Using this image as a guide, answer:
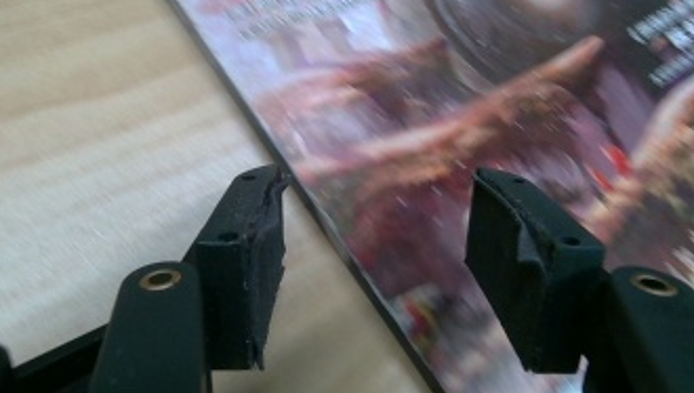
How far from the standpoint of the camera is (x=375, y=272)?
0.364ft

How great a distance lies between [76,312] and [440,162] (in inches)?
3.75

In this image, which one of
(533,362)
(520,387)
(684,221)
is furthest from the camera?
(684,221)

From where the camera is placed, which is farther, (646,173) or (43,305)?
(646,173)

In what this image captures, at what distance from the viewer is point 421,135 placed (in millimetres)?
131

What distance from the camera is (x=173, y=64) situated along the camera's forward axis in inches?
4.83

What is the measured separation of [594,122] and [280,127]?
0.325ft

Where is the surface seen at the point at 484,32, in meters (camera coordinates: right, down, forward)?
(0.046, -0.055, 0.152)

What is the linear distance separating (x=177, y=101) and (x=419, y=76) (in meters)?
0.072

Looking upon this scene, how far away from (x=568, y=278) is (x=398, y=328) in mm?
46

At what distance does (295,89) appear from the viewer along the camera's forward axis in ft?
0.426

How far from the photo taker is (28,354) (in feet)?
0.284

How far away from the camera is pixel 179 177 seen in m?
0.109

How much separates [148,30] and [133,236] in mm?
62

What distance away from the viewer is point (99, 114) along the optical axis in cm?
11.1

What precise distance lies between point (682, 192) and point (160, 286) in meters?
0.153

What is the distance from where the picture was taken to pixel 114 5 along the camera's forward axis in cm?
12.6

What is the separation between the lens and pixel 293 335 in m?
0.102

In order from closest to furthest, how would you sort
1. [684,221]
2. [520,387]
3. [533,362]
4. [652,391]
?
[652,391] → [533,362] → [520,387] → [684,221]

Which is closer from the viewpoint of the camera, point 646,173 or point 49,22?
point 49,22

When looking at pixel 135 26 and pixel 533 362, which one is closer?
pixel 533 362

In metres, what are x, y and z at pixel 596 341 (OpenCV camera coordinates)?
(0.038, 0.022, 0.072)

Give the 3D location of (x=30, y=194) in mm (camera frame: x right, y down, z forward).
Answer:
(-70, 0, 98)
